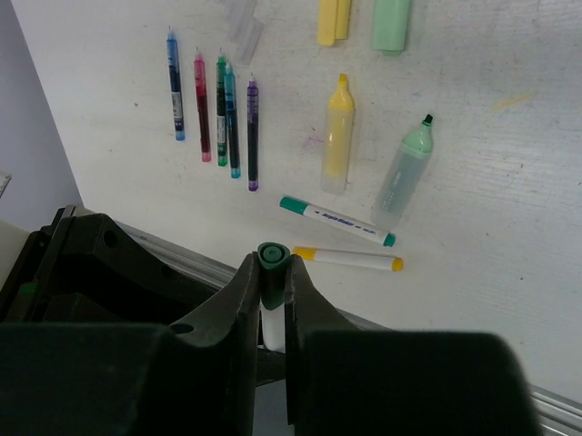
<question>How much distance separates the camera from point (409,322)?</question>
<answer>35.6 centimeters</answer>
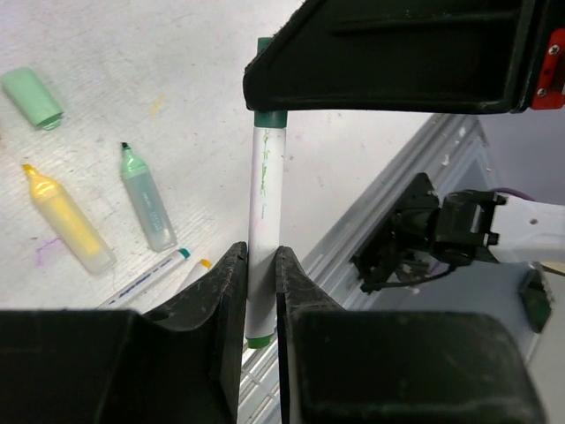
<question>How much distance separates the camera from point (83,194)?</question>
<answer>29.4 centimeters</answer>
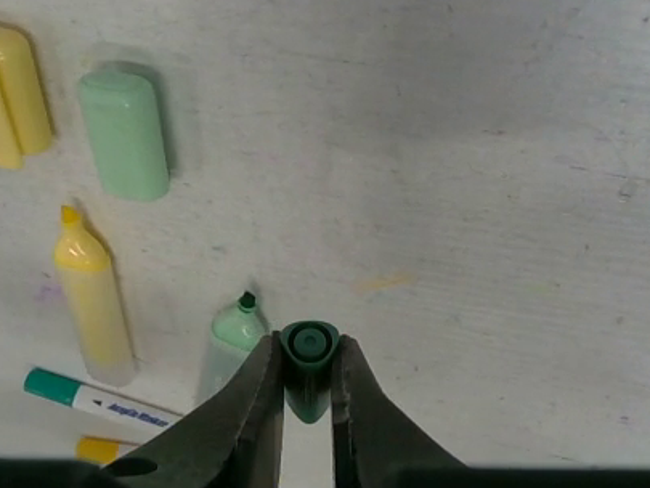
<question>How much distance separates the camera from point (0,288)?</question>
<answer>29.9 centimeters</answer>
